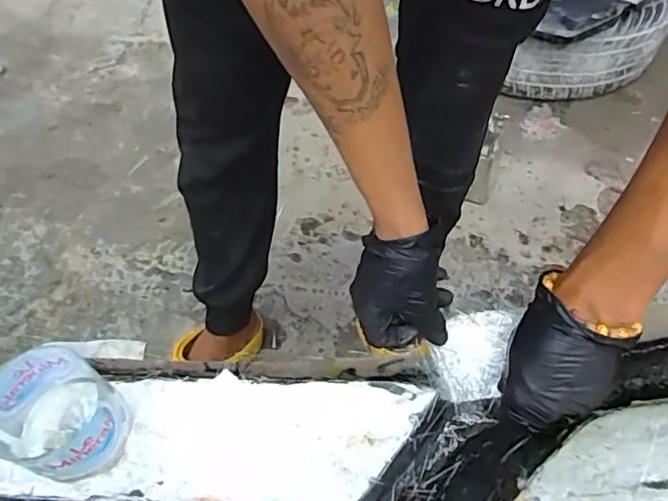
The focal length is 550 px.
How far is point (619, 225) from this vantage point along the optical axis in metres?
0.36

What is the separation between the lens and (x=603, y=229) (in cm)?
36.8

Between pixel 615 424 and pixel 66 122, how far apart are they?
1.29 m

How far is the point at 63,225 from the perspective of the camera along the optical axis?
42.52 inches

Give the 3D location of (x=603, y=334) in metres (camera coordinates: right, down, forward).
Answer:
(0.189, 0.059, 0.386)

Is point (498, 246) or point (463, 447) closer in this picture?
point (463, 447)

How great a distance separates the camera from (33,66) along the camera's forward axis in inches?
55.72

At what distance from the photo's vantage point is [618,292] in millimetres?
373

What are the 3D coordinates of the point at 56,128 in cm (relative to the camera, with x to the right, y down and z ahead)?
(-64.8, -28.6, 127.5)

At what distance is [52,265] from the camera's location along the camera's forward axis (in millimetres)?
1012

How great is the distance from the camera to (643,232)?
345 mm

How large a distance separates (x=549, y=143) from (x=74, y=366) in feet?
3.59

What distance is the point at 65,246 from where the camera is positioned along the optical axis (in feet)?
3.42

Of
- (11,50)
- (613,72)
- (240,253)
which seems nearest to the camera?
(240,253)

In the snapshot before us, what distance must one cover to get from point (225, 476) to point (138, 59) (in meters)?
1.25

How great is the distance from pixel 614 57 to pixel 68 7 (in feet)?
4.84

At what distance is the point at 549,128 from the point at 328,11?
3.533 ft

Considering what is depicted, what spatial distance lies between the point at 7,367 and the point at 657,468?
476 mm

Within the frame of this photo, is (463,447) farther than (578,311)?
Yes

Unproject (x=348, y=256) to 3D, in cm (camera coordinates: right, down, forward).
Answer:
(2.7, 1.2, 102.8)

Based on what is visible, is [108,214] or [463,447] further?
[108,214]

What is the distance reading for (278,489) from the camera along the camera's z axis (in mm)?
450

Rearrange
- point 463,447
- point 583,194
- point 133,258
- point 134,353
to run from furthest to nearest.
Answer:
point 583,194 → point 133,258 → point 134,353 → point 463,447
